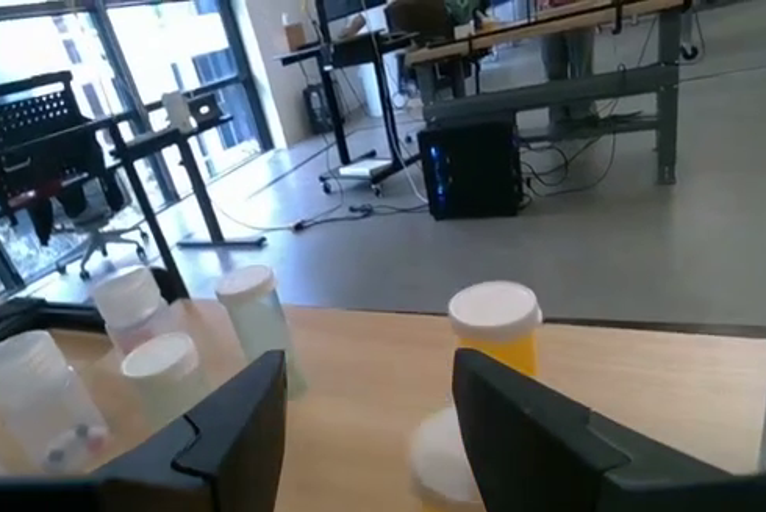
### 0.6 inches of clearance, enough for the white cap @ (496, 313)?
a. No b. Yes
a

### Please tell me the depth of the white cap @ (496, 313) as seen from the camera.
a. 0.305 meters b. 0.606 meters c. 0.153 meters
c

